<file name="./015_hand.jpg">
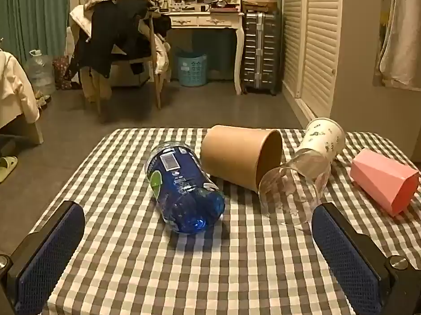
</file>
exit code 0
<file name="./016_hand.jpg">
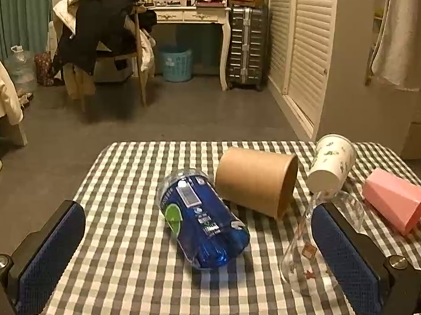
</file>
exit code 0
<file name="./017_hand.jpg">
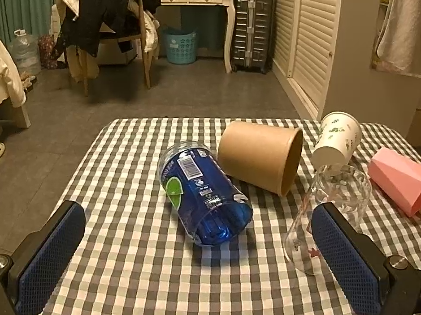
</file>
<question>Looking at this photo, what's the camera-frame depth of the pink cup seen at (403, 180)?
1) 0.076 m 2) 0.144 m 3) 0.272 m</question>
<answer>3) 0.272 m</answer>
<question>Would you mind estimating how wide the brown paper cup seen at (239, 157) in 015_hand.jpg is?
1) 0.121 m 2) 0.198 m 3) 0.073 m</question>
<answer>3) 0.073 m</answer>
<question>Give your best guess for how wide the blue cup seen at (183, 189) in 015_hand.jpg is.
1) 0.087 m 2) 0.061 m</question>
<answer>2) 0.061 m</answer>
